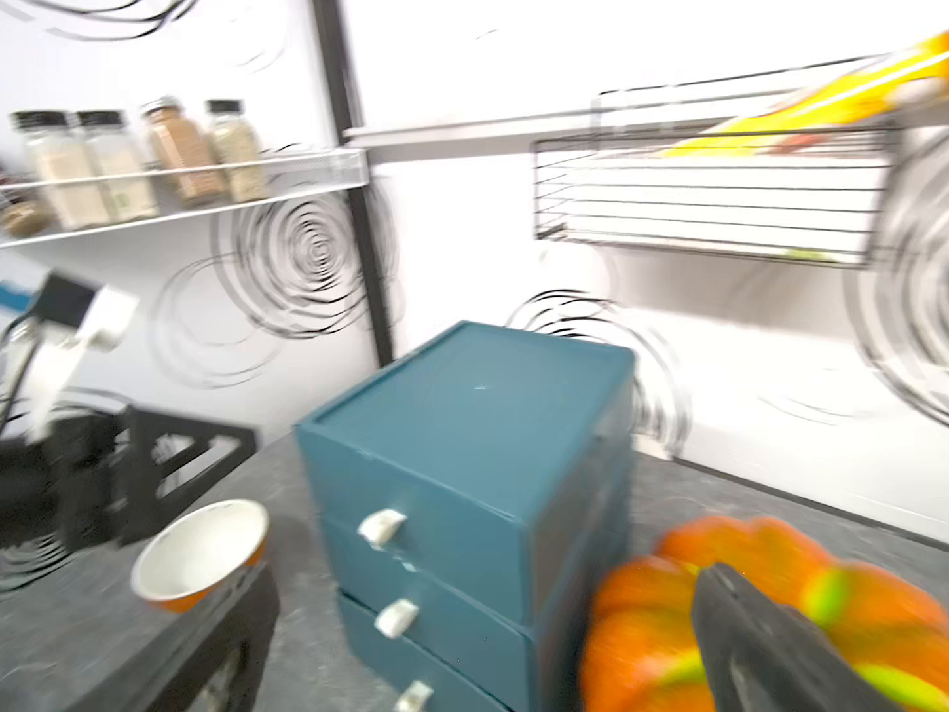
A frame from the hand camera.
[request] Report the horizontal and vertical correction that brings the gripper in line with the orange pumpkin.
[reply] 22.3 centimeters right; 15.5 centimeters down.
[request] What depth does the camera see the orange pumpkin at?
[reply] 24.1 centimeters.
